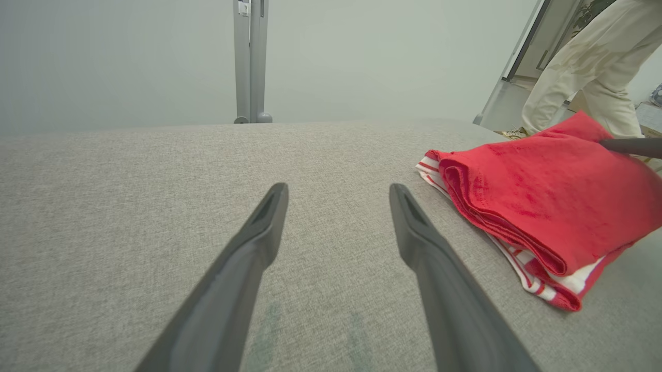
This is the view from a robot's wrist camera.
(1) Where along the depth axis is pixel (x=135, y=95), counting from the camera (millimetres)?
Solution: 517
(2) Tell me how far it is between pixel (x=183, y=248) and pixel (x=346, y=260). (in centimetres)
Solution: 10.6
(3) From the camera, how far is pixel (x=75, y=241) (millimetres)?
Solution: 150
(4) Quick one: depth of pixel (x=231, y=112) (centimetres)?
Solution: 63.2
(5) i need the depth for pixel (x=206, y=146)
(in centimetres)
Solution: 26.7
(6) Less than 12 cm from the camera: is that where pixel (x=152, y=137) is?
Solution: nope
